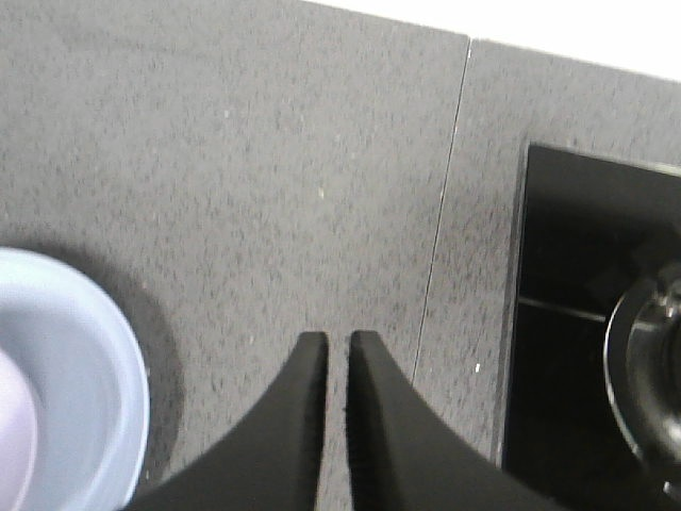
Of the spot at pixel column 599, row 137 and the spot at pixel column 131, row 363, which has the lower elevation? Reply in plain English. The spot at pixel column 599, row 137 is lower.
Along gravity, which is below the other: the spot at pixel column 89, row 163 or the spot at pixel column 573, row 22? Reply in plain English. It's the spot at pixel column 89, row 163.
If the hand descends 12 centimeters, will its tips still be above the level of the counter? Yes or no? Yes.
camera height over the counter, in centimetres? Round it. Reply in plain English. It's 35 centimeters up.
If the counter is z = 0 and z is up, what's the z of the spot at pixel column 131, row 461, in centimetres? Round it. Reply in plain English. It's 2 centimeters up.
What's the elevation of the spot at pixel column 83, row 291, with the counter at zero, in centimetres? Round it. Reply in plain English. Its height is 3 centimeters.
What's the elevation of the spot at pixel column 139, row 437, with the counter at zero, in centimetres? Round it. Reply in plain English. It's 3 centimeters up.
